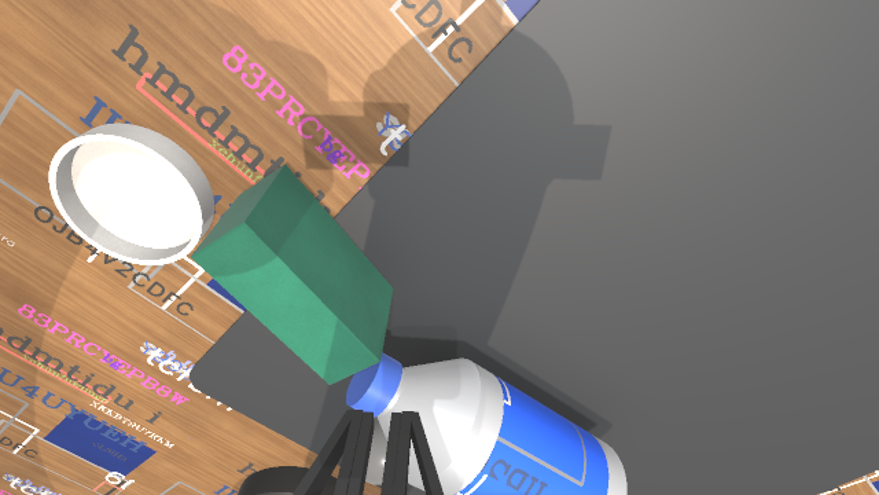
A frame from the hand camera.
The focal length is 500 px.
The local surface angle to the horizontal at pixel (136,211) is 0 degrees.
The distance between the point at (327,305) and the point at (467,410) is 8.7 cm.
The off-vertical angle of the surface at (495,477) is 64 degrees.
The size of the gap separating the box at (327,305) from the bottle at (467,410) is 1.3 cm.
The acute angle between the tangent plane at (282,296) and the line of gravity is 90 degrees.
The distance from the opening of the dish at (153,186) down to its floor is 1.1 cm.
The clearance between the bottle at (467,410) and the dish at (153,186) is 9.9 cm.
